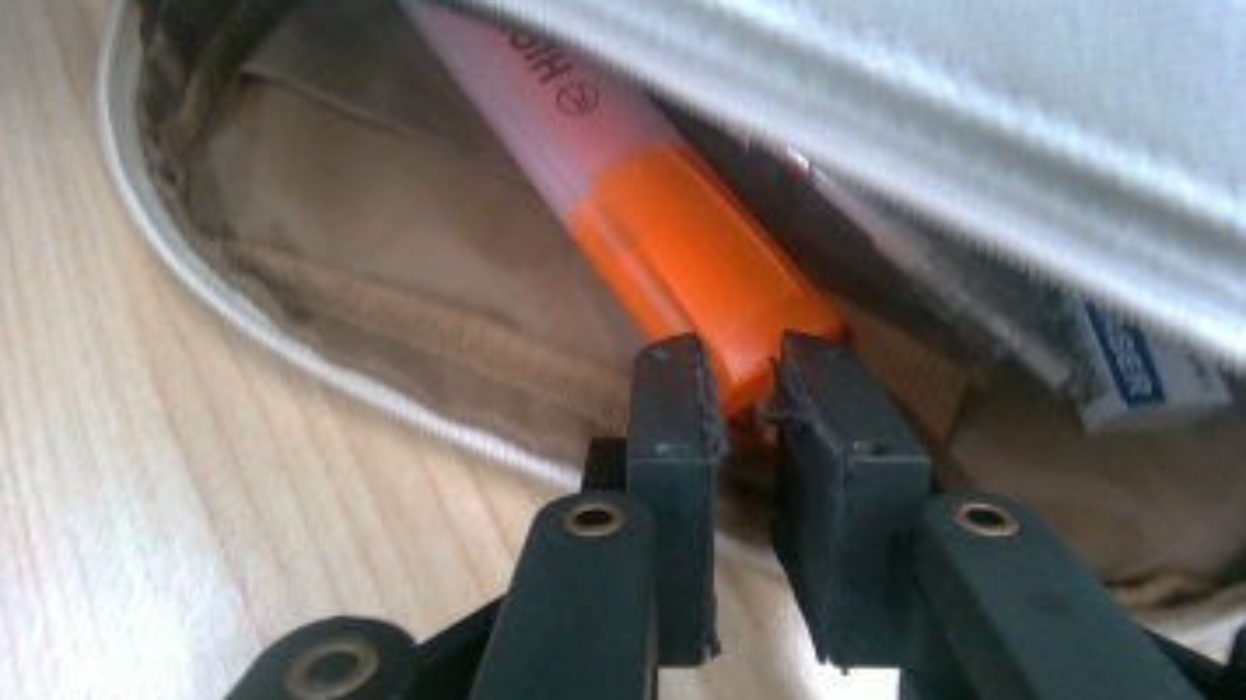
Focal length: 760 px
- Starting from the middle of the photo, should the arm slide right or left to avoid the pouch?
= left
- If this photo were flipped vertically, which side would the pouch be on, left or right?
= right
